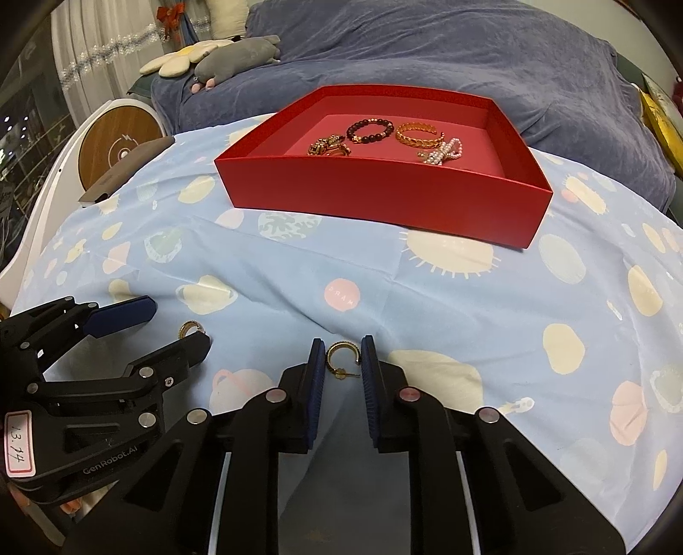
closer: the surface at (408, 129) or the surface at (328, 293): the surface at (328, 293)
the surface at (296, 385) distance from viewpoint: 0.089 m
estimated 3D distance, the surface at (307, 459) to the surface at (475, 337): 0.102 m
d(the surface at (328, 293), the surface at (296, 385)): 0.064 m
Euclidean the surface at (474, 407)–the surface at (399, 120): 0.337 m
